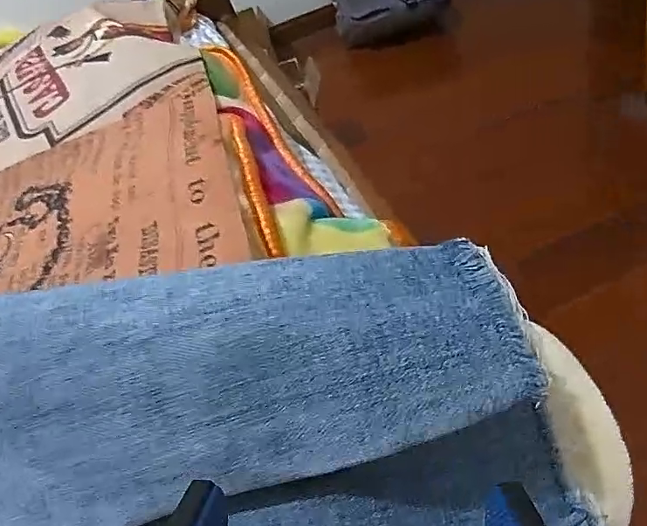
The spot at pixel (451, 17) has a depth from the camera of one hundred fifty-six centimetres.
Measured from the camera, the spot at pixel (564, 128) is one hundred five centimetres away.
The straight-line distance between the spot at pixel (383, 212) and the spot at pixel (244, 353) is thirty-four centimetres.
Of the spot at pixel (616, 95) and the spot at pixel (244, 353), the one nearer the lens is the spot at pixel (244, 353).
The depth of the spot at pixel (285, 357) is fifteen centimetres.
